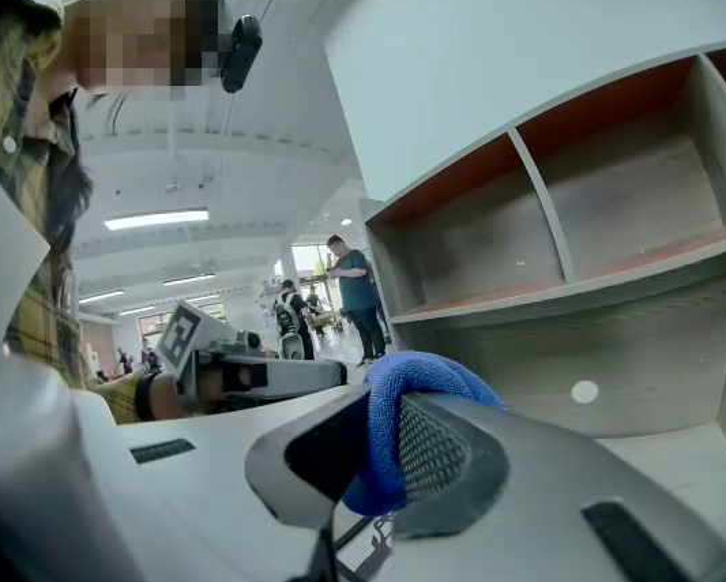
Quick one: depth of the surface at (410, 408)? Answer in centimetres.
It's about 8.6 cm away.
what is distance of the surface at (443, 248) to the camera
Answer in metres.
0.425 m.
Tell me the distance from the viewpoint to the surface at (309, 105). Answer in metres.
Approximately 1.401 m.
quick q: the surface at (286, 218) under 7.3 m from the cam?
Yep
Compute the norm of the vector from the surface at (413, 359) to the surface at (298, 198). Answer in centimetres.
Just about 322.1 cm.
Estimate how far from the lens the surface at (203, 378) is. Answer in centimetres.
Roughly 15.2 cm.
